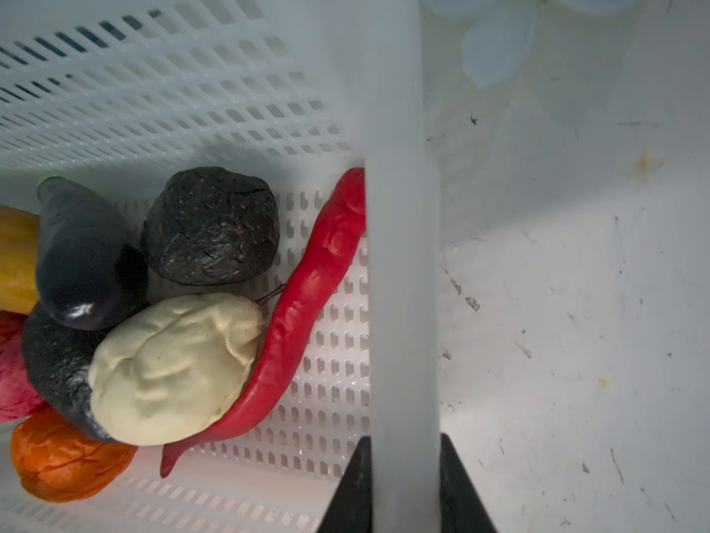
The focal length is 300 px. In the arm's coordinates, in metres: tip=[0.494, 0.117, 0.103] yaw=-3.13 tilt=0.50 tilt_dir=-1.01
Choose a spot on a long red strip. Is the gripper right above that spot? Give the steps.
Long red strip: at (340, 224)
Going straight down, the gripper lands at: (435, 362)
Offset right in the picture ≈ -0.044 m
Offset up in the picture ≈ 0.074 m
Picture right, in the arm's axes = (cos(yaw), sin(yaw)) = (cos(-3.13), sin(-3.13)) = (-1.000, -0.012)
Picture up, in the arm's axes = (-sin(yaw), cos(yaw)) = (0.012, -1.000)
Move = offset right × picture right + offset up × picture up = -0.044 × (-1.000, -0.012) + 0.074 × (0.012, -1.000) = (0.045, -0.073) m
New position = tip + move = (0.494, 0.117) + (0.045, -0.073) = (0.539, 0.044) m
Length of the move = √(0.045² + (-0.073)²) = 0.086 m
Lined up (within 0.02 m)? 0.086 ≥ 0.02, so no
